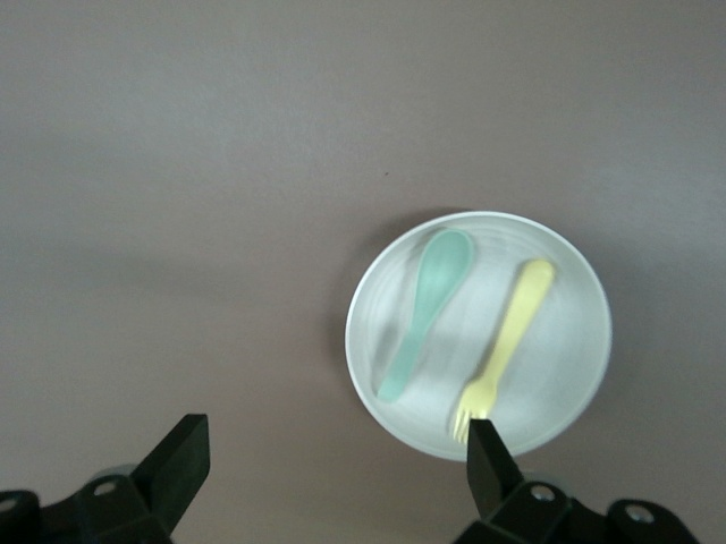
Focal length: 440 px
1. Depth to pixel [269, 299], please.
Its depth is about 357 mm.
2. What's the range from the camera to pixel [390, 320]?
354 mm, roughly.
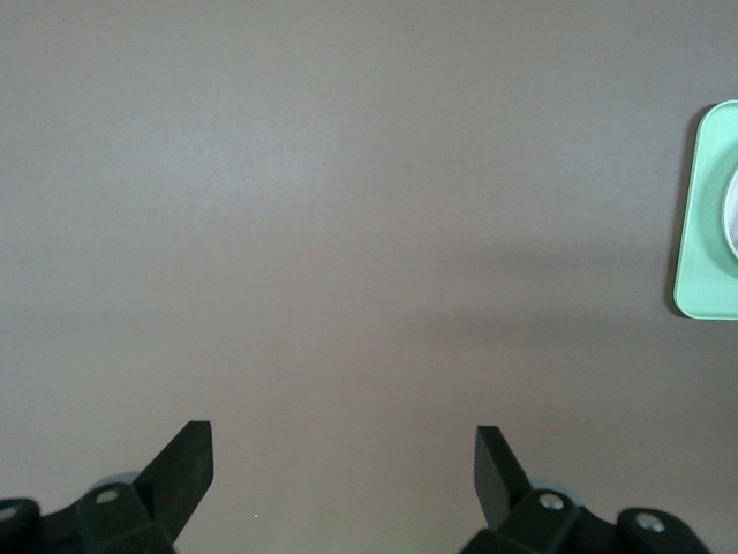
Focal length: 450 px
3. Depth to pixel [36, 165], please.
Its depth is about 572 mm.
4. What's the range from the camera to pixel [212, 270]?
588 mm, roughly.
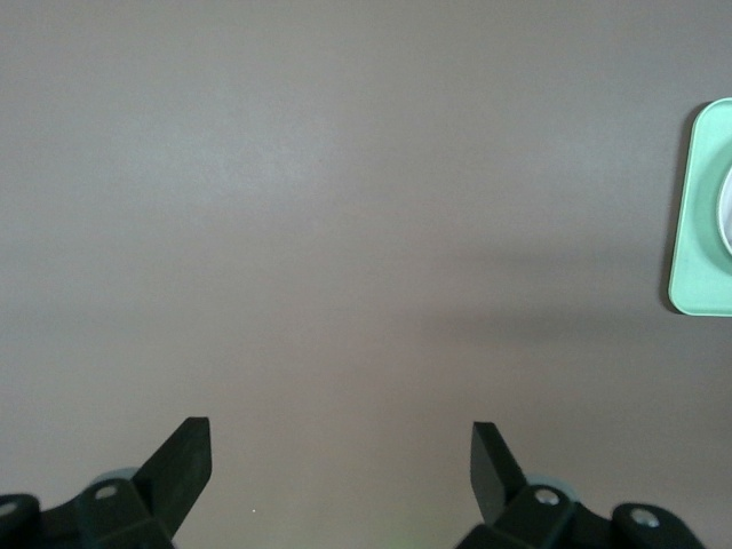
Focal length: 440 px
5. Depth to pixel [404, 402], please.
Its depth is about 610 mm.
6. What's the range from the camera to pixel [448, 214]?
566 mm, roughly.
